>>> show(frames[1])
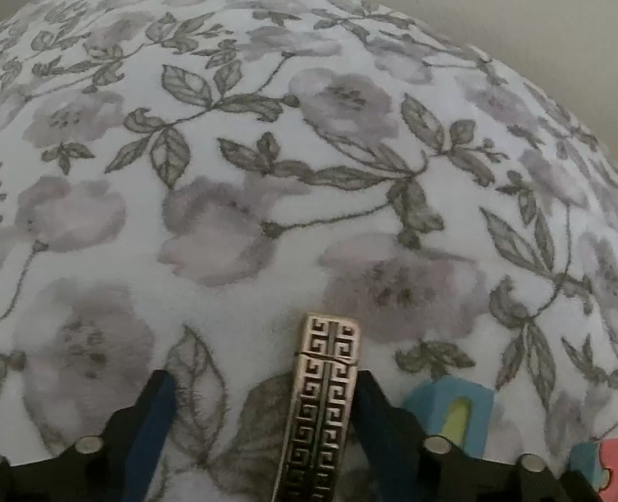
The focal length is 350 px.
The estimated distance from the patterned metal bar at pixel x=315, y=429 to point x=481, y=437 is 64 mm.
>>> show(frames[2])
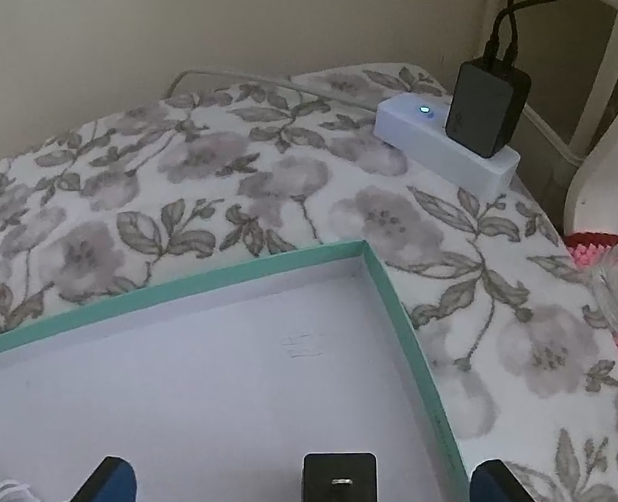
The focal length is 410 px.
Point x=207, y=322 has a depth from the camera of 219 mm.
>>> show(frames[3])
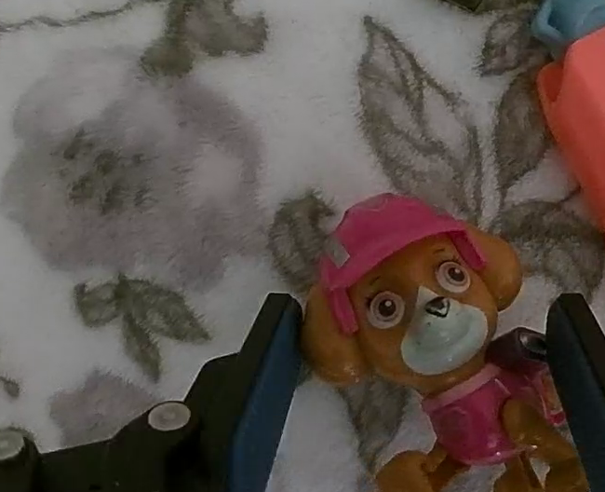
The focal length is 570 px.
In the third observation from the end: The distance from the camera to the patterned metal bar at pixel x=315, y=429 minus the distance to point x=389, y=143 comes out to -82 mm.
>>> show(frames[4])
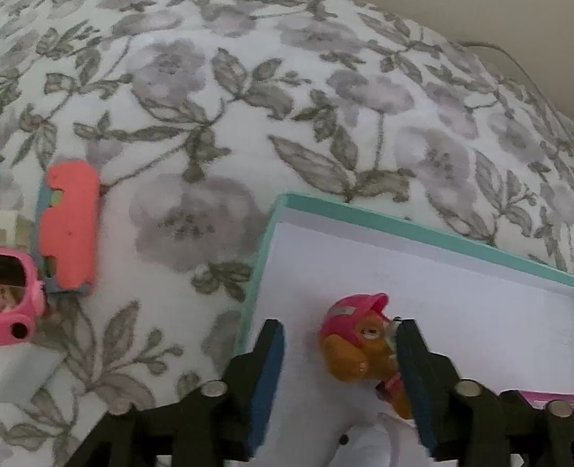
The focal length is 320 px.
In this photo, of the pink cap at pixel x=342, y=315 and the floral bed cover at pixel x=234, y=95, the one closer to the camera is the pink cap.
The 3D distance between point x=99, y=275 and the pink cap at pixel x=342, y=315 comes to 126 mm.
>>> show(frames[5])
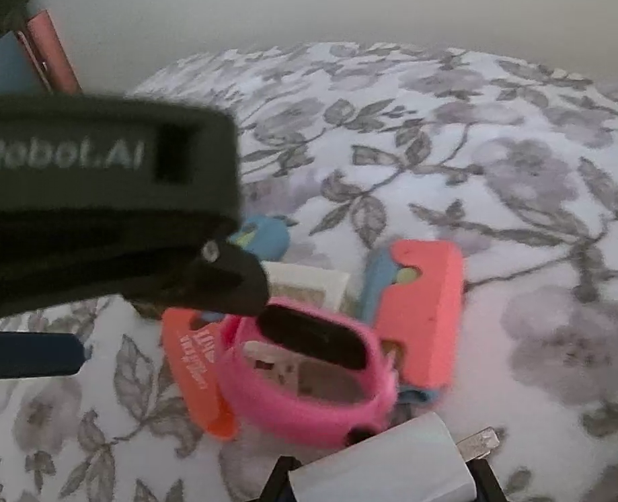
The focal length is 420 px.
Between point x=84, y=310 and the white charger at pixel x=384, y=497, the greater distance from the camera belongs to point x=84, y=310.
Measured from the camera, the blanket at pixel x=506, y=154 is 237 mm away.
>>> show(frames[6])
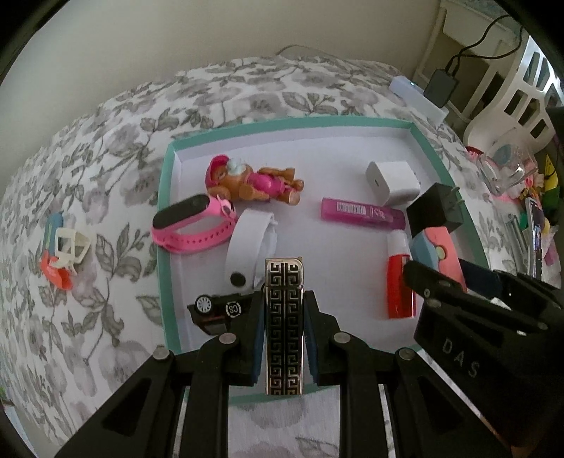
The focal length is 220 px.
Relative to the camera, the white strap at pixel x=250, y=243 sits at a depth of 128 mm.
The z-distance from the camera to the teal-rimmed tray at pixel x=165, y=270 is 145 mm.
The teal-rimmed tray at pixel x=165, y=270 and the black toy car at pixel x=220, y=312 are 59 mm apart.
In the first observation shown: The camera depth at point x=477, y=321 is 139 mm.
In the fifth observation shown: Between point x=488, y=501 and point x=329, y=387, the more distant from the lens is point x=329, y=387.
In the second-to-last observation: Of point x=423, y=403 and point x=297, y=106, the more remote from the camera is point x=297, y=106.
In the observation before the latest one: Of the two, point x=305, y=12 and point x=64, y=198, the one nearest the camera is point x=64, y=198.
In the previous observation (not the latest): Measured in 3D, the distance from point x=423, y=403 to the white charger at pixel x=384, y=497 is 66 mm.
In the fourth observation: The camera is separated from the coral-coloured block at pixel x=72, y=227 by 137 mm.
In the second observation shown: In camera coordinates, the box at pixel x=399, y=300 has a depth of 194 mm.
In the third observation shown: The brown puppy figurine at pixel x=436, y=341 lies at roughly 102 mm from the camera.
